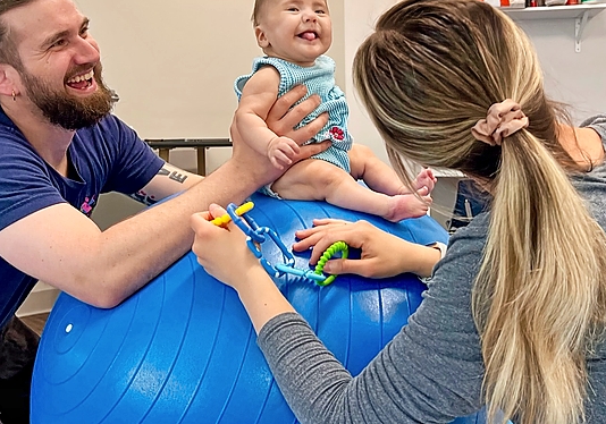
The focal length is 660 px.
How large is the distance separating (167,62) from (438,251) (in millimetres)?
3055

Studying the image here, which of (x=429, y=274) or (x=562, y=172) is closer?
(x=562, y=172)

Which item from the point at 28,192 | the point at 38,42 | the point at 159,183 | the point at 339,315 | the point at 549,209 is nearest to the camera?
the point at 549,209

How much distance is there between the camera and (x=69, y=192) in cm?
147

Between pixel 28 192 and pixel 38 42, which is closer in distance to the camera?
pixel 28 192

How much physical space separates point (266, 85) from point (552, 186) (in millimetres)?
760

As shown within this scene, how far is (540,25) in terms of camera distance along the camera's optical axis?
381 cm

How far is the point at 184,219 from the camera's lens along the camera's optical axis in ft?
3.76

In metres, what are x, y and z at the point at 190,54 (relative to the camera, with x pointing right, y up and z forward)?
(-0.66, 0.93, 3.92)

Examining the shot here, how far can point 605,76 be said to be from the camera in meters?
3.79

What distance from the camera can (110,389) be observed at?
1007mm

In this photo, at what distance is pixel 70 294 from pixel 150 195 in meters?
0.70

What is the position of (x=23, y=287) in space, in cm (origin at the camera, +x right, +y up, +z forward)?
(-59, -16, 144)

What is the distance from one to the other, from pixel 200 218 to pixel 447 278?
435 mm

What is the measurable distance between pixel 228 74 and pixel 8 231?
306 centimetres

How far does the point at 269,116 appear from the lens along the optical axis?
134cm

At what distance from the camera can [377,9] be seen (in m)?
3.92

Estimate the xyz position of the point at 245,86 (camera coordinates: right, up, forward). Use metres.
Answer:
(-0.12, 0.26, 1.38)

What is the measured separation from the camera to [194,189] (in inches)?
48.3

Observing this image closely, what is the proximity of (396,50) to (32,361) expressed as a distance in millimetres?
1302

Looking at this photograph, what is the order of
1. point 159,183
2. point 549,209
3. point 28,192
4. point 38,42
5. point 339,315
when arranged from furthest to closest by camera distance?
point 159,183 > point 38,42 > point 28,192 > point 339,315 > point 549,209

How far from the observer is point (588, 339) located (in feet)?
2.49

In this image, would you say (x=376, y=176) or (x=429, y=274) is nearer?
(x=429, y=274)
